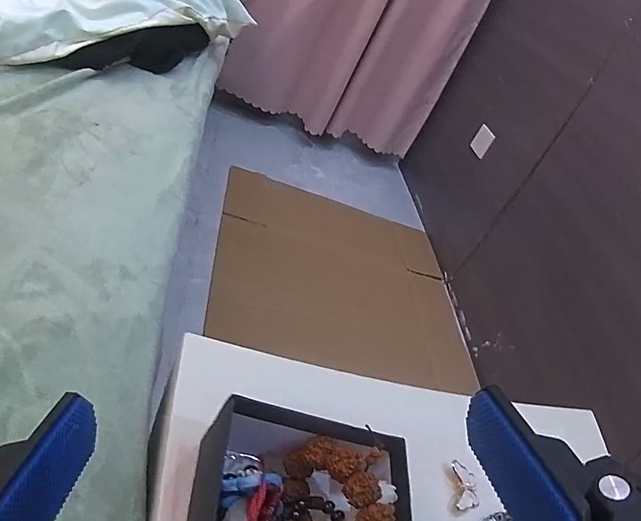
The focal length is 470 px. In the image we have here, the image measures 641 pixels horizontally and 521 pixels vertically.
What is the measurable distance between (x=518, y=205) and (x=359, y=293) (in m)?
0.496

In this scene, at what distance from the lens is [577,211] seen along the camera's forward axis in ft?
3.219

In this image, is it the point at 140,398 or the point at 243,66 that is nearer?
the point at 140,398

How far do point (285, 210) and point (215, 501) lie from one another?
46.12 inches

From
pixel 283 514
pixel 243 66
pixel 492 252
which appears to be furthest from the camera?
pixel 243 66

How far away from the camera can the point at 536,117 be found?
3.867ft

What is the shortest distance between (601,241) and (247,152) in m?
1.082

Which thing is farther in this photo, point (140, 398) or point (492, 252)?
point (492, 252)

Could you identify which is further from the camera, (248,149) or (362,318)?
(248,149)

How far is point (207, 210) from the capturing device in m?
1.180

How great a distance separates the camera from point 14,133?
382mm

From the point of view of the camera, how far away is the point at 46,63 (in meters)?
0.493

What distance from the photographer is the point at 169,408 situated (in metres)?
0.274

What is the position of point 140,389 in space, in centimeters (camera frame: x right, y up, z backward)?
(-11.5, -8.4, -27.9)

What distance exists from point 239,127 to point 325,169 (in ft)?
1.099

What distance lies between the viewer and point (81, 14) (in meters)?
0.516

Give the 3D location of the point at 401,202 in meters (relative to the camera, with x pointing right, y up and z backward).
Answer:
(0.294, 0.208, -1.682)

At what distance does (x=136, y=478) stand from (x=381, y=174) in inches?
65.74

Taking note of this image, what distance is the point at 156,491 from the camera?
23.4 cm

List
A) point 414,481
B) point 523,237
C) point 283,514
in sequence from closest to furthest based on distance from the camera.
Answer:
1. point 283,514
2. point 414,481
3. point 523,237

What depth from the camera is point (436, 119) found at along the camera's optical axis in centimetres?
171.0

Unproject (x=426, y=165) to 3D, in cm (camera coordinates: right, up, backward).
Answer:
(40.2, 35.3, -170.7)

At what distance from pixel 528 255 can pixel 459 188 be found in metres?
0.426
